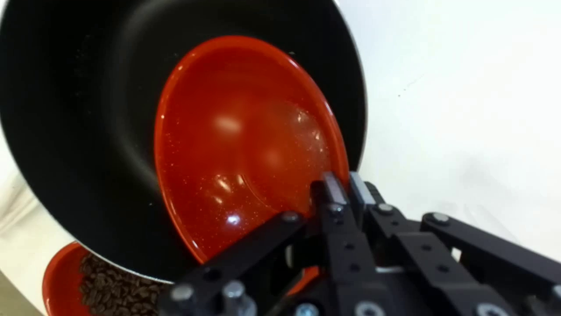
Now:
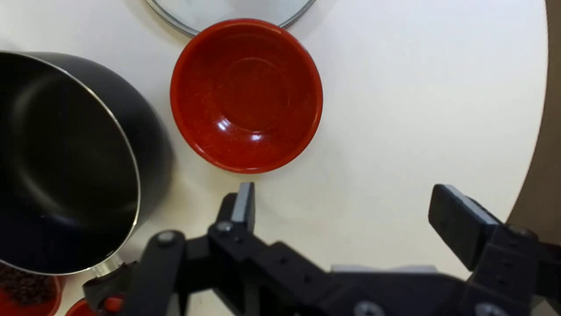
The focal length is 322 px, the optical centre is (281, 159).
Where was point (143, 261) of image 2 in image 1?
on the gripper
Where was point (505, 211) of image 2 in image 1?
out of view
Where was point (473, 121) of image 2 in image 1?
out of view
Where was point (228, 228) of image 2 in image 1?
on the gripper
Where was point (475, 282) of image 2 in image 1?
on the gripper
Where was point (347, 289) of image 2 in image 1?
on the gripper
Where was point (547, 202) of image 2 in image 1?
out of view
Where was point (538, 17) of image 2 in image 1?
out of view
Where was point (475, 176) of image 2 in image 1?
out of view
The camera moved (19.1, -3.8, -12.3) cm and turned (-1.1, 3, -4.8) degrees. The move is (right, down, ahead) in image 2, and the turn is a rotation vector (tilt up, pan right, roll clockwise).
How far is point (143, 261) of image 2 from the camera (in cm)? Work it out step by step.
In image 1: it moves with the camera, so can't triangulate
Estimated depth ≈ 9.6 cm
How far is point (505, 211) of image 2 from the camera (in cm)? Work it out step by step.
In image 1: out of view, so can't triangulate
Estimated depth ≈ 40.2 cm
